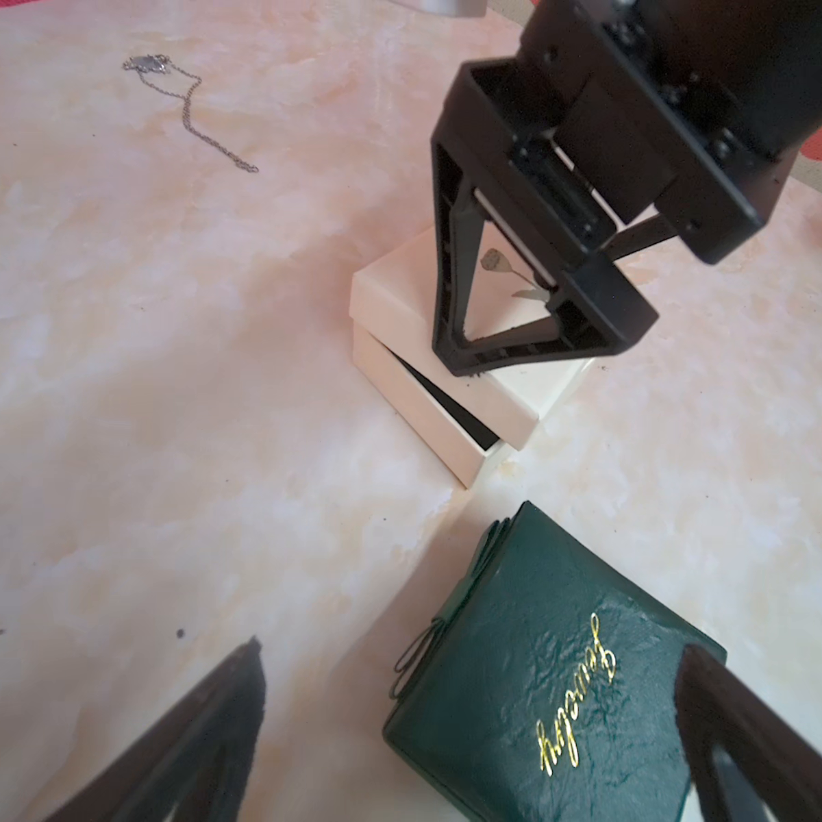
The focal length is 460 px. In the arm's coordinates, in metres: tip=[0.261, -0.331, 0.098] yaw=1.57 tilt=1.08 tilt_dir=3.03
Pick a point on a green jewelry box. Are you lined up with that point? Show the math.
Green jewelry box: at (529, 720)
Where the gripper would land if lowered vertically: (439, 685)
Error right in the picture ≈ 0.027 m
Error up in the picture ≈ -0.009 m
Picture right, in the arm's axes = (cos(yaw), sin(yaw)) = (cos(1.57), sin(1.57)) = (0.001, 1.000)
Picture up, in the arm's axes = (-sin(yaw), cos(yaw)) = (-1.000, 0.001)
Move = error right × picture right + error up × picture up = 0.027 × (0.001, 1.000) + (-0.009) × (-1.000, 0.001) = (0.009, 0.027) m
Goal = tip + move = (0.261, -0.331) + (0.009, 0.027) = (0.270, -0.304) m
Distance to move = √(0.009² + 0.027²) = 0.028 m
Lined up (within 0.02 m)? 0.028 ≥ 0.02, so no
